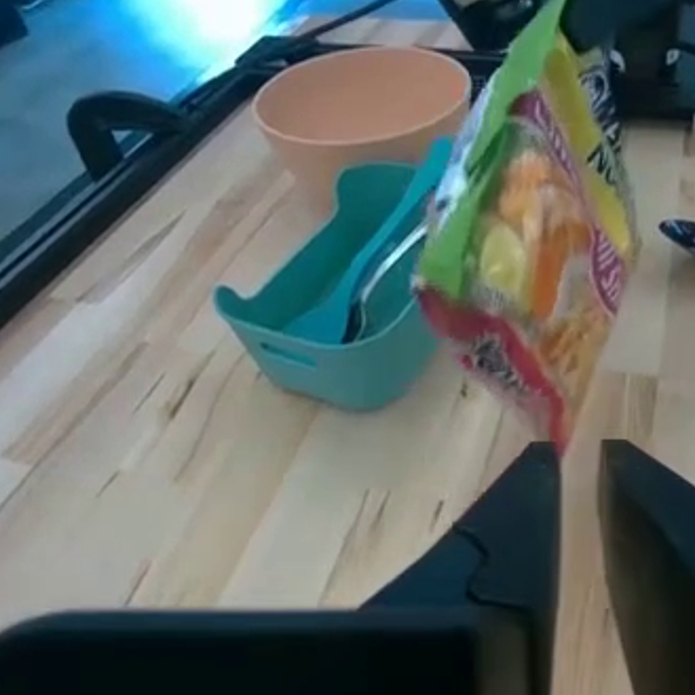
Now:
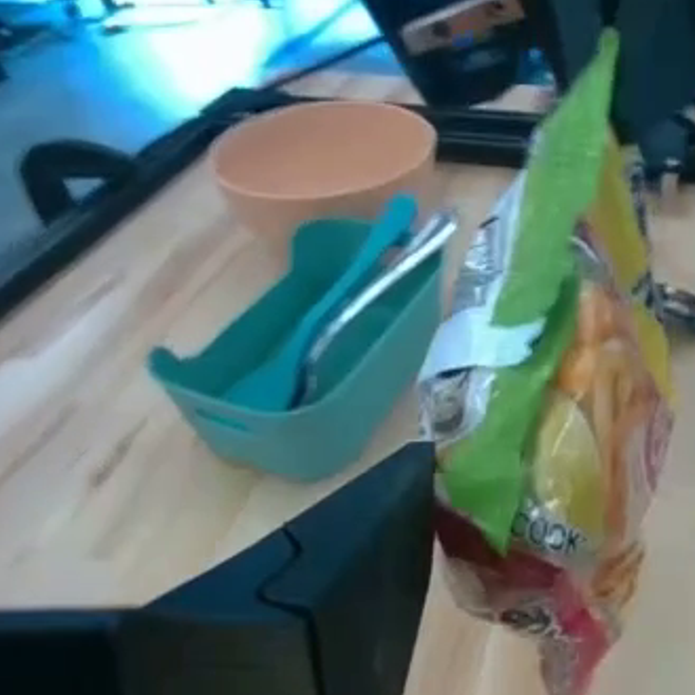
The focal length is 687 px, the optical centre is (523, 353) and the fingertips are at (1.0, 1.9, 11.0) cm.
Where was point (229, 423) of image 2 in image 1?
[291, 356]
